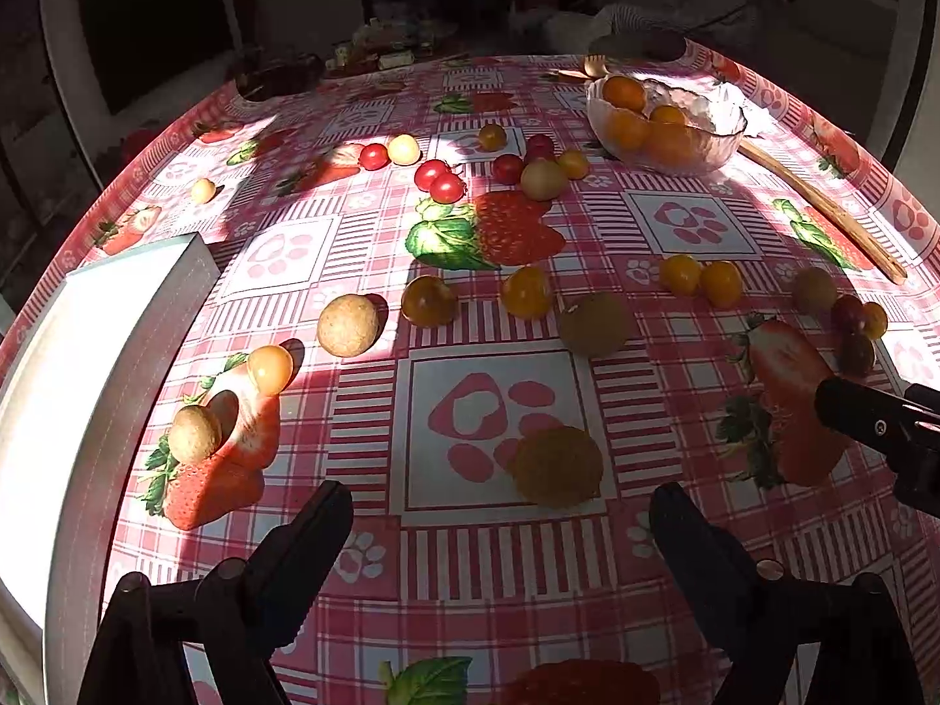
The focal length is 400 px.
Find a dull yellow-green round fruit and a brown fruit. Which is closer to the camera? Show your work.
Dull yellow-green round fruit: pixel (196, 427), depth ≈ 12.3 cm
Brown fruit: pixel (349, 324), depth ≈ 14.7 cm
Compare the depths: 12.3 < 14.7
Closer to the camera: dull yellow-green round fruit
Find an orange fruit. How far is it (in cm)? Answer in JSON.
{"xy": [620, 91], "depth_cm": 24.3}
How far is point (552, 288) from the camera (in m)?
0.180
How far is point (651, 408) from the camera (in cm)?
14.2
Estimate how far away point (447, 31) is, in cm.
158.9
